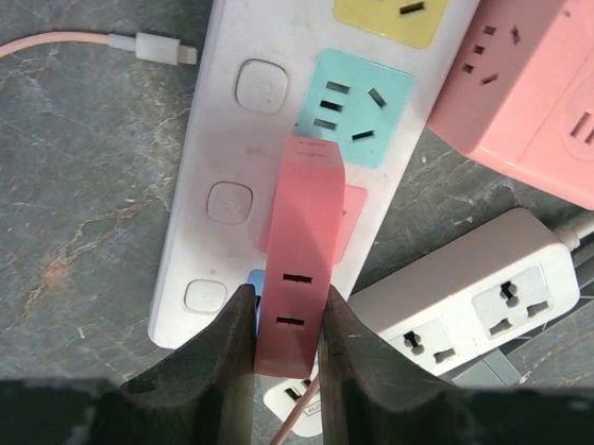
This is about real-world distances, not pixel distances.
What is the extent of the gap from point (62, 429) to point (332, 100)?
0.439 feet

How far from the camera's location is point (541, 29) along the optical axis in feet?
0.410

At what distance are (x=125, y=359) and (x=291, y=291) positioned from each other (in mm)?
158

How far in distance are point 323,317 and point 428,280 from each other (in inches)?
4.20

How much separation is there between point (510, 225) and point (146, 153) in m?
0.163

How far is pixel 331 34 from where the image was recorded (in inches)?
5.53

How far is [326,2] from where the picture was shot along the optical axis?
13.7 centimetres

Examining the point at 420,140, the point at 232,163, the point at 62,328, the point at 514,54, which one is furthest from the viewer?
the point at 62,328

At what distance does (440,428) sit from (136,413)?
27 millimetres

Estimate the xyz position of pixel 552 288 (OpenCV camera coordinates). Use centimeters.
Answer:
(11.9, 3.1, 21.3)

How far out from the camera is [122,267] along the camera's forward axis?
20.7 centimetres

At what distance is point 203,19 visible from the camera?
16.3 centimetres

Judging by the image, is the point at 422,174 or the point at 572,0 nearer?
the point at 572,0

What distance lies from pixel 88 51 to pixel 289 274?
11.4cm

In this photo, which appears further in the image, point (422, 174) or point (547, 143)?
point (422, 174)

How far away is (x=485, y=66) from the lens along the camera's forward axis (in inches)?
5.54

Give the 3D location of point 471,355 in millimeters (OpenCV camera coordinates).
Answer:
(87, 67, 228)

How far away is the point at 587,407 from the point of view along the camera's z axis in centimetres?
3.3

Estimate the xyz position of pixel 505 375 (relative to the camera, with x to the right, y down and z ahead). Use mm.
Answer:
(113, 83, 247)

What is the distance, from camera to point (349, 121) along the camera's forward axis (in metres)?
0.155

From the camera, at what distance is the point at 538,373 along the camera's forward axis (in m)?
0.293

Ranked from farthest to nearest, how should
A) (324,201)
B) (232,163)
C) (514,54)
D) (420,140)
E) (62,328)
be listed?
(62,328)
(420,140)
(232,163)
(514,54)
(324,201)

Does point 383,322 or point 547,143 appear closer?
point 547,143
